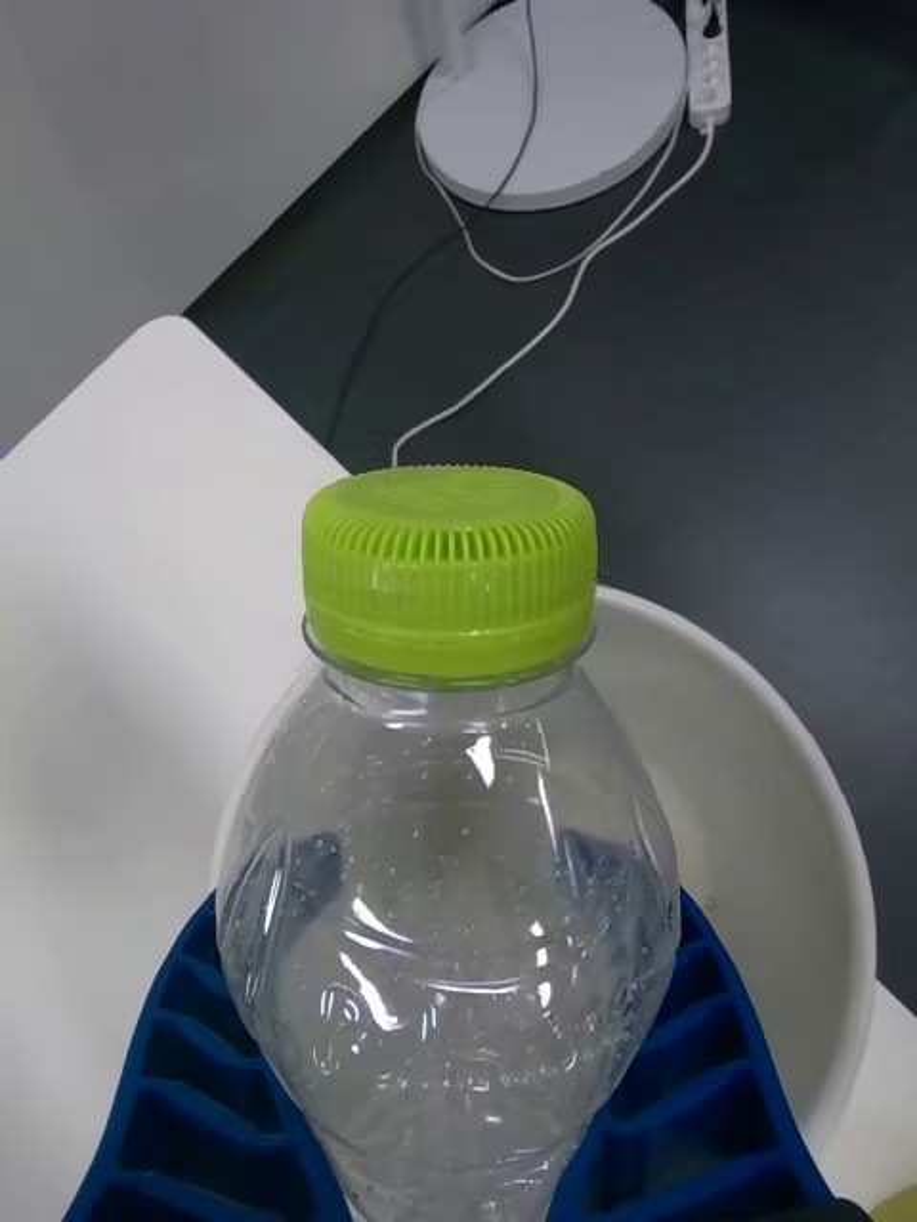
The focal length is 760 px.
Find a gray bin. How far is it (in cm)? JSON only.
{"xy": [812, 919], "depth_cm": 23.4}
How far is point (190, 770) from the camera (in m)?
0.53
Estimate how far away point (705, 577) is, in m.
1.21
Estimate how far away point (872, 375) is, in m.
1.25
